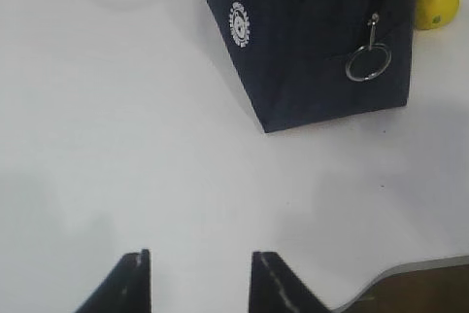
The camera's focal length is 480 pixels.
how far do my fingers have to go to hit the bag at pixel <318, 20>, each way
7.5 cm to the right, 4.7 cm up and 20.7 cm forward
